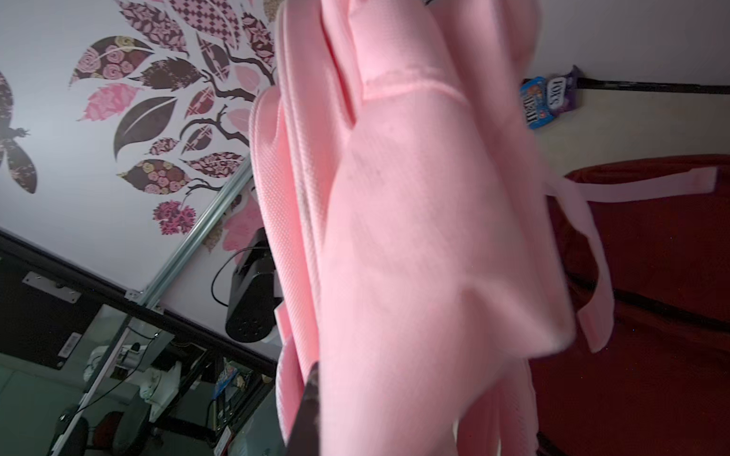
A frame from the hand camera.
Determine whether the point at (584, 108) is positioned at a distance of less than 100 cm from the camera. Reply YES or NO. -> YES
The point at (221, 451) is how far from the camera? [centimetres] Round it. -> The depth is 92 cm.
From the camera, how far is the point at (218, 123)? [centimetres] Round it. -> I'd estimate 65 cm.
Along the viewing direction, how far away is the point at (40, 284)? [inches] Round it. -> Approximately 25 in.
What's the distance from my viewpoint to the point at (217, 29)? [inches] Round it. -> About 23 in from the camera.
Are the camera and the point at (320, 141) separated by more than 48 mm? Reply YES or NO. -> YES
